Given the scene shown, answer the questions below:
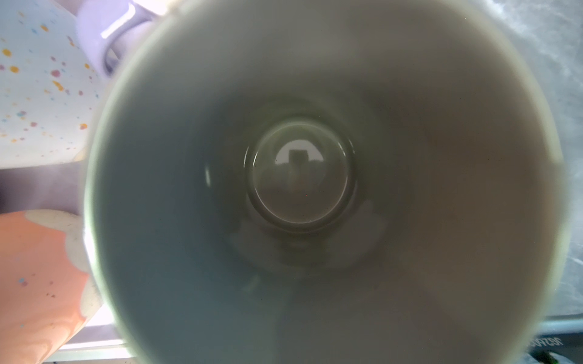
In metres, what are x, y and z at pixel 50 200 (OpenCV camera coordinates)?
(-0.182, 0.018, 0.159)

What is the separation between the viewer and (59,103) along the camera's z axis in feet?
0.311

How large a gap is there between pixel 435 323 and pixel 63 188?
23.7 centimetres

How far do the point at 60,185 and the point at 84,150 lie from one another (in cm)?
6.7

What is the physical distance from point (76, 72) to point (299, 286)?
143 millimetres

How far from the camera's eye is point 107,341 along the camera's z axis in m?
0.172

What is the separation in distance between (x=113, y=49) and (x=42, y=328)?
0.139m

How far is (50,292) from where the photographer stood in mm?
110

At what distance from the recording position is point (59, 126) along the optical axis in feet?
0.326

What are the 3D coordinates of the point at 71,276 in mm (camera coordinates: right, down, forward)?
(-126, 56, 121)

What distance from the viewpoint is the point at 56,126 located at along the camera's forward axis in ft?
0.321

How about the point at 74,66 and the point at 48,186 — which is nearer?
the point at 74,66

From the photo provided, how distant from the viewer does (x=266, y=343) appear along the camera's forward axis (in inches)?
2.47

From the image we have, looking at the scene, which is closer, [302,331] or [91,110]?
[302,331]

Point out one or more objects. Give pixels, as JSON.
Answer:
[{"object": "crowded grey cup", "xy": [300, 176]}]

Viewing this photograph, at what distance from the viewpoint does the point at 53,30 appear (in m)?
0.093

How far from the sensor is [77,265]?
4.95 inches
